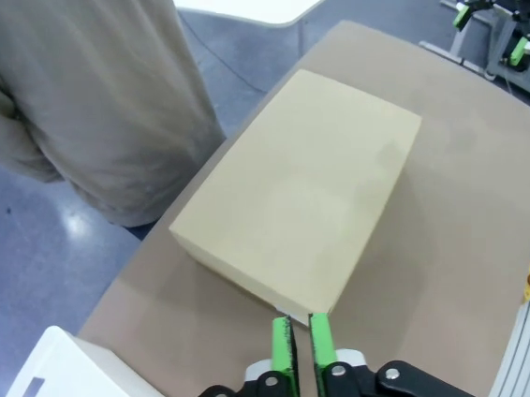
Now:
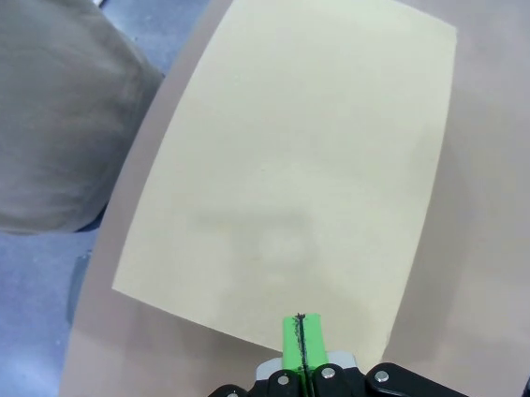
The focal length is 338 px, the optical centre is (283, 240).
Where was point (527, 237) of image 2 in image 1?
[484, 283]
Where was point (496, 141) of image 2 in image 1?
[461, 210]
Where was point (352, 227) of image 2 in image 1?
[329, 218]
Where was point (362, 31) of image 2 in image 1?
[358, 115]
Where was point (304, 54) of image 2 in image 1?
[319, 124]
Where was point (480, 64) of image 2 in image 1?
[456, 155]
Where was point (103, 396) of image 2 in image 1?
[117, 339]
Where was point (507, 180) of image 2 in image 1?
[467, 238]
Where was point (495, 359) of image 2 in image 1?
[451, 379]
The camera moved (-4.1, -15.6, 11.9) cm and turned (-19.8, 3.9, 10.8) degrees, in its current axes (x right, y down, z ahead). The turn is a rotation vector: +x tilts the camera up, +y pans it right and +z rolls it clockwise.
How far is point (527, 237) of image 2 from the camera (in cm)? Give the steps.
Match in image 1: (484, 283)
Lens distortion: too large to triangulate
Depth by eye ≈ 37.5 cm
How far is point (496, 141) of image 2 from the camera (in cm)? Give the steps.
Match in image 1: (461, 210)
Lens distortion: too large to triangulate
Depth by eye ≈ 37.9 cm
